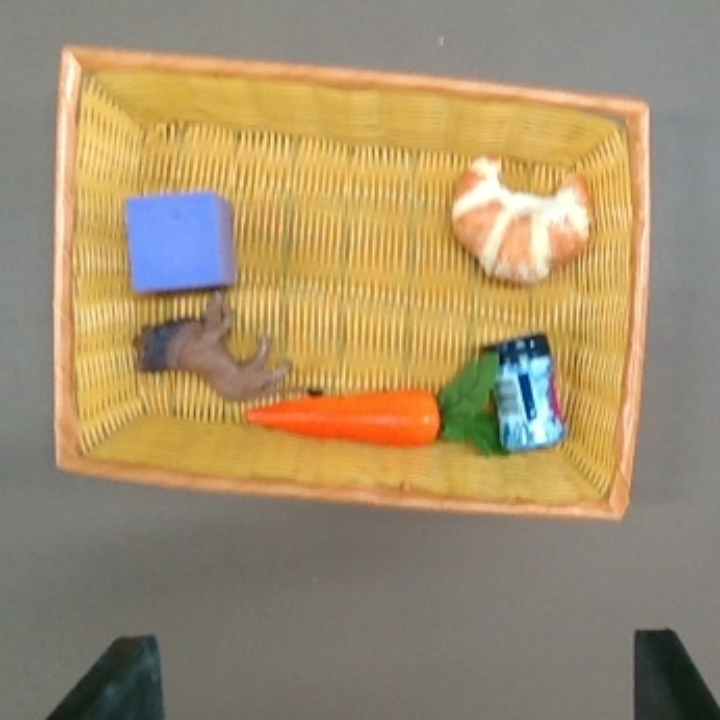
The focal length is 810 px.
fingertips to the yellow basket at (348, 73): 55 millimetres left / 198 millimetres up / 392 millimetres forward
